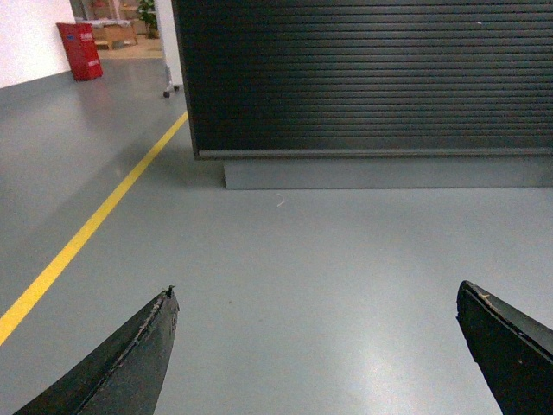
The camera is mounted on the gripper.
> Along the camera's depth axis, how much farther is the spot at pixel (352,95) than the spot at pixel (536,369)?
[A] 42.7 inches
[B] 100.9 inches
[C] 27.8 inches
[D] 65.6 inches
A
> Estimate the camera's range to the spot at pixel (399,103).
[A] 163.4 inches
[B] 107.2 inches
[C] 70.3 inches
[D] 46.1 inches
D
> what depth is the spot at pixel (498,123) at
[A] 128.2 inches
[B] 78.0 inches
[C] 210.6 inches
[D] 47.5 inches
D
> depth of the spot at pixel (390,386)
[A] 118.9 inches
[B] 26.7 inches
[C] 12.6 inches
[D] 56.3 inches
B
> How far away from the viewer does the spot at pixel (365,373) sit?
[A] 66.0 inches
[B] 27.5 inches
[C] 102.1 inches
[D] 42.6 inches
B
